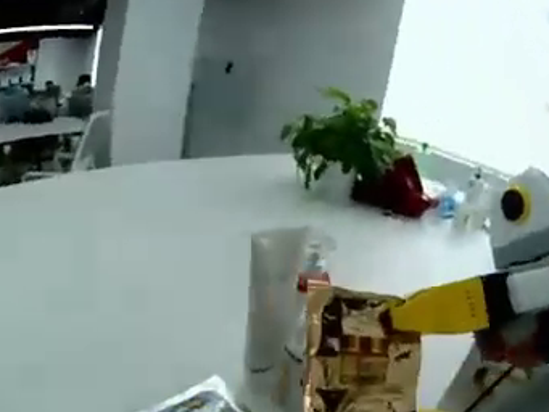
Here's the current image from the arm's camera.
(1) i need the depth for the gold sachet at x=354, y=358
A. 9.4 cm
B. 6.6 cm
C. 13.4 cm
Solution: C
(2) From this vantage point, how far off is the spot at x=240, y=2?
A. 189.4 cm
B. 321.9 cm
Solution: B
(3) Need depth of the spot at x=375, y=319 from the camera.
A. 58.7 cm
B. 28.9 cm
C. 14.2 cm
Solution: C
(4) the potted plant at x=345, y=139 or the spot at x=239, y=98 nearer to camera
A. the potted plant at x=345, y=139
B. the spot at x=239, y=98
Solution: A
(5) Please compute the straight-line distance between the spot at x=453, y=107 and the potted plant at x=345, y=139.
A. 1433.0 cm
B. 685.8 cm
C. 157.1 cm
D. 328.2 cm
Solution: C
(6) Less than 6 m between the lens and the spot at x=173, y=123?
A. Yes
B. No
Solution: A
